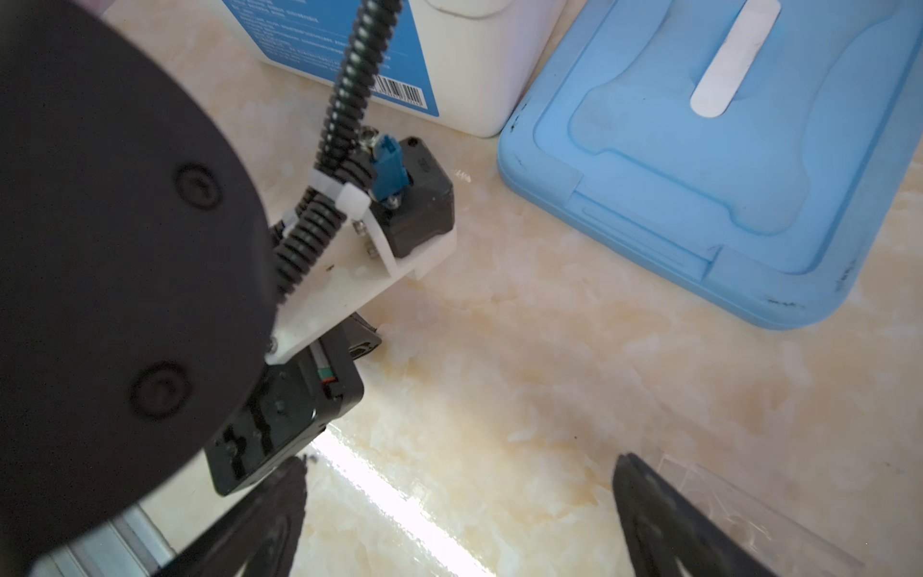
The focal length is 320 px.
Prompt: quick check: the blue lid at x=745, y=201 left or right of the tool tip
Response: Right

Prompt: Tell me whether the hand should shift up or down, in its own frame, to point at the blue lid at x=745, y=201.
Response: Up

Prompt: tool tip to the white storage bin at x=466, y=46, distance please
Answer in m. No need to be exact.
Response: 0.20 m

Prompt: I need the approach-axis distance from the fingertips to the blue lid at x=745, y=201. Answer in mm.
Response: 152 mm

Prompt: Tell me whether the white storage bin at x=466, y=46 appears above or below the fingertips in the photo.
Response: Above

